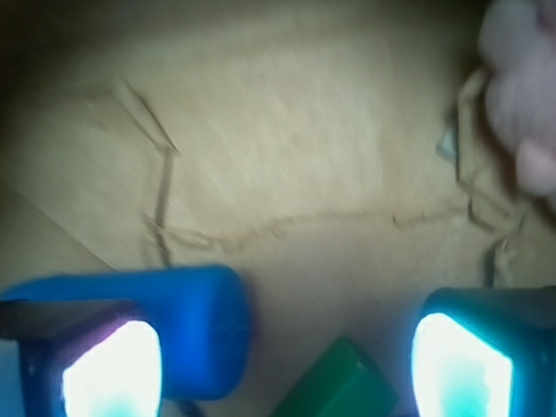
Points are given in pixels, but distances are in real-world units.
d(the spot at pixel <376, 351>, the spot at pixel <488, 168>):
8 cm.
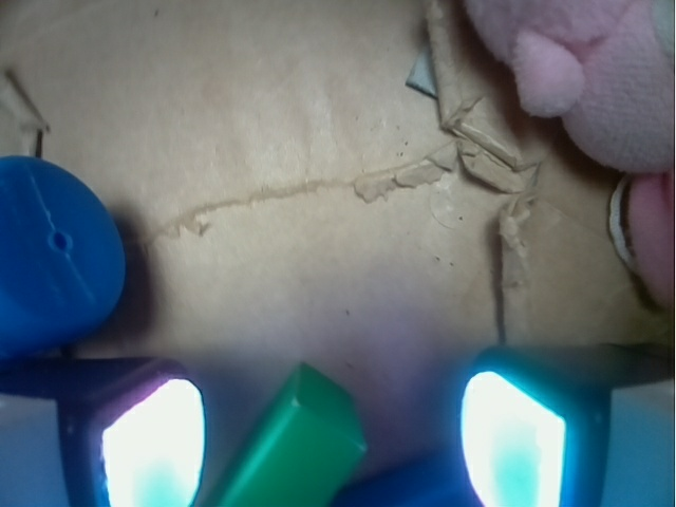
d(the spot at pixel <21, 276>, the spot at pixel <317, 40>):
9 cm.
